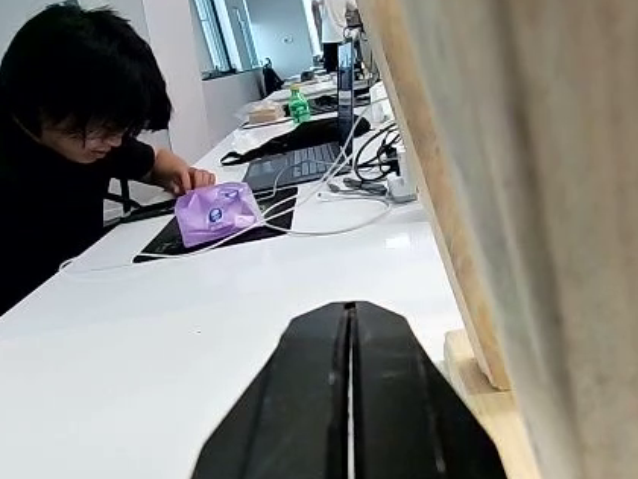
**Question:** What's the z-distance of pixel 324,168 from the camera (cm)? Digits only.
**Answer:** 99.7

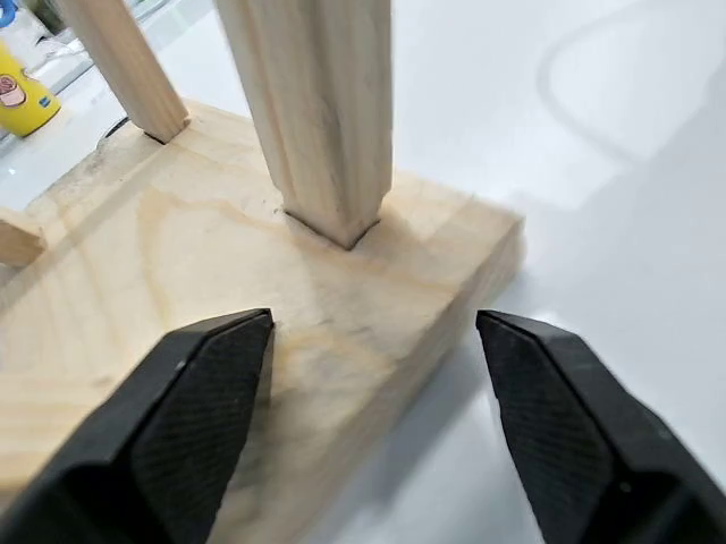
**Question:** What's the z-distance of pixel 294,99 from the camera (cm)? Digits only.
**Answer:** 8.1

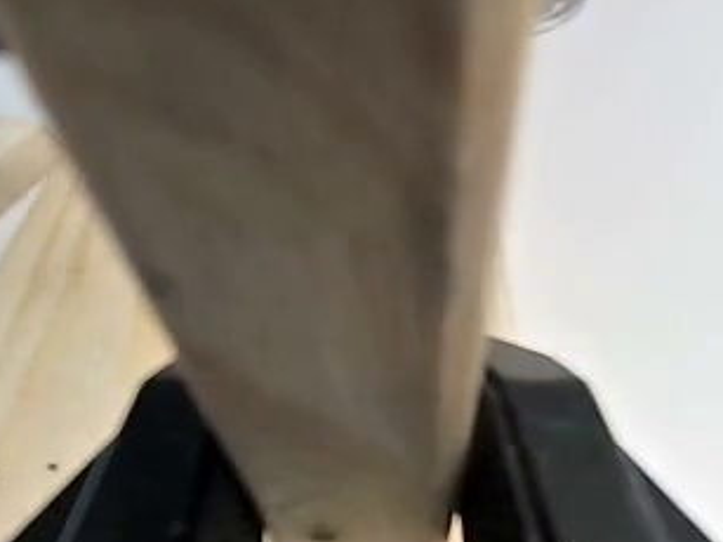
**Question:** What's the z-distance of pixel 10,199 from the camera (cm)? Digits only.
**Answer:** 26.6

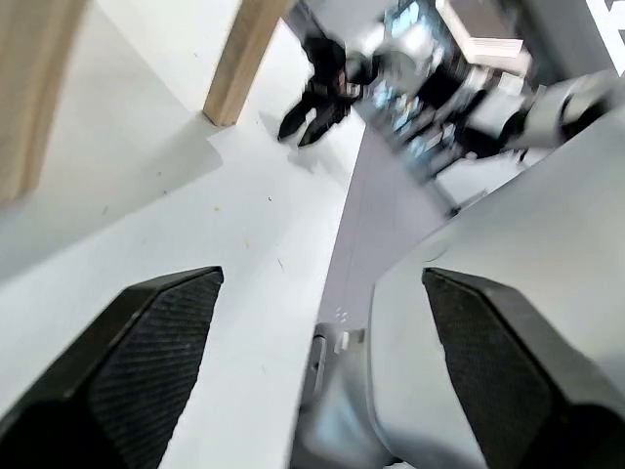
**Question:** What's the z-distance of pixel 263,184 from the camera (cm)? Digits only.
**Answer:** 29.2

